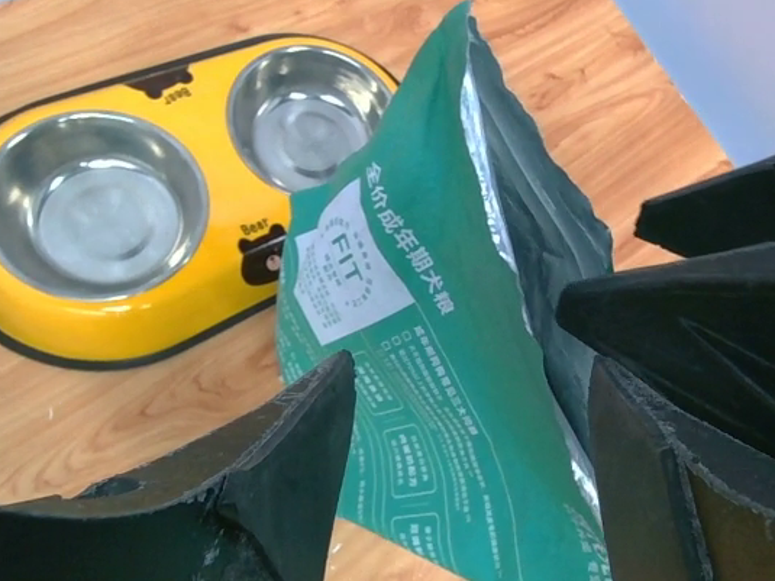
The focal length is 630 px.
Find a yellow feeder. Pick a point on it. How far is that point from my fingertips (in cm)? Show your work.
Where the fingertips would meet: at (470, 367), depth ≈ 14.9 cm
Yellow feeder: at (113, 207), depth ≈ 46.0 cm
Ahead = object depth − fingertip depth = 46.0 − 14.9 = 31.1 cm
Right of the fingertips ≈ -26.7 cm
Down from the fingertips ≈ -8.1 cm
Distance = √(ahead² + right² + down²) = √(31.1² + (-26.7)² + (-8.1)²) = 41.8 cm
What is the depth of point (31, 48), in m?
0.48
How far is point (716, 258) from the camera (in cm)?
13.6
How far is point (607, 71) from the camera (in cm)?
68.9
